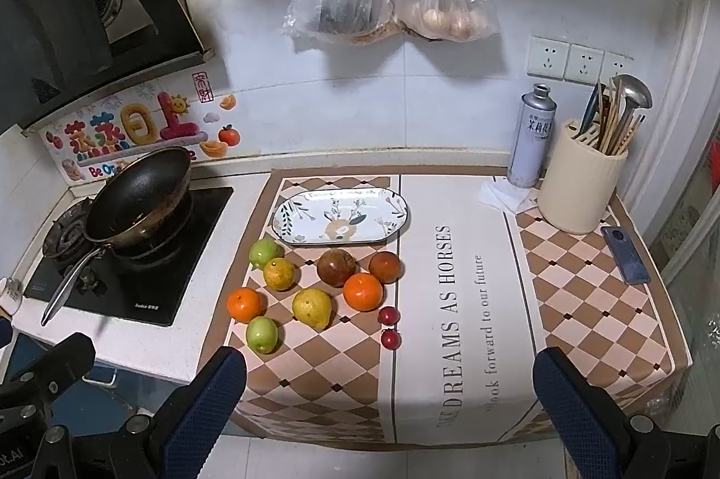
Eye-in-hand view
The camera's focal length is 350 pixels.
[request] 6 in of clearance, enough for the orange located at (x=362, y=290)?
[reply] Yes.
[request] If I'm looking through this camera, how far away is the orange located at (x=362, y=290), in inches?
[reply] I'd say 21.8 in.
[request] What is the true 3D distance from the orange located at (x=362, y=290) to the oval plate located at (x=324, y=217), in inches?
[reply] About 9.2 in.
